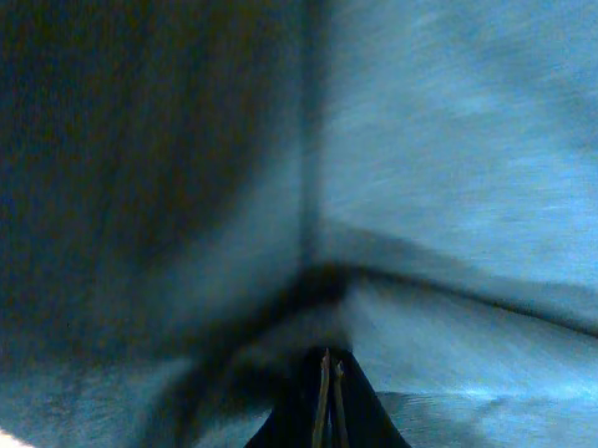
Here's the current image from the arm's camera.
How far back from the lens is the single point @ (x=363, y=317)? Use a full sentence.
The distance between the lens and the single point @ (x=363, y=317) is 10.9 cm.
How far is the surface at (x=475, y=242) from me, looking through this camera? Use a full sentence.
In camera coordinates, the surface at (x=475, y=242) has a depth of 10.5 cm.
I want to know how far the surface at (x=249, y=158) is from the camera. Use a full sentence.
The photo places the surface at (x=249, y=158) at a depth of 9.2 cm.
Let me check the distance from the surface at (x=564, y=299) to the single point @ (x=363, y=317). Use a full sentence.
The segment joining the surface at (x=564, y=299) and the single point @ (x=363, y=317) has a length of 6.0 cm.
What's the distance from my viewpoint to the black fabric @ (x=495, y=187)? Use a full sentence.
Judging by eye, the black fabric @ (x=495, y=187) is 10.1 cm from the camera.
